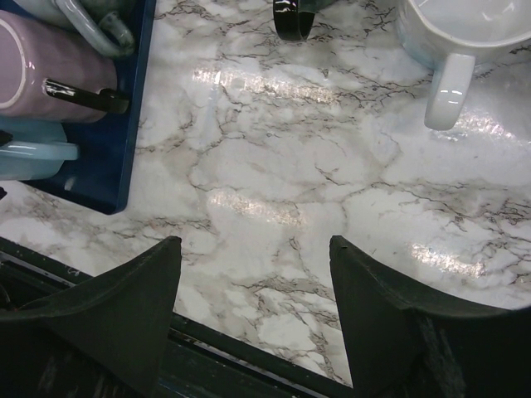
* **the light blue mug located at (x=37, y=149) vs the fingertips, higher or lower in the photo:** Higher.
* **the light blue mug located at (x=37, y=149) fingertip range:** 25.8 centimetres.
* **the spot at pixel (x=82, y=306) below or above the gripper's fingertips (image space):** Below.
